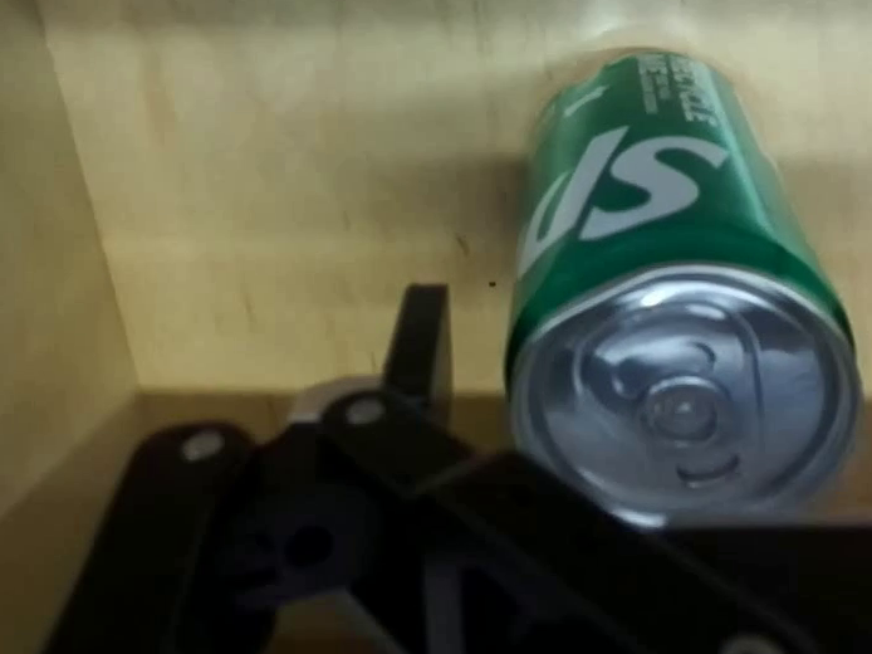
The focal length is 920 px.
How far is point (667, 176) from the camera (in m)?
0.159
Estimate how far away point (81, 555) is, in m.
0.240
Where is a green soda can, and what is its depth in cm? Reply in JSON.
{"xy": [669, 229], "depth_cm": 14.4}
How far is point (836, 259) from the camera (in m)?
0.244
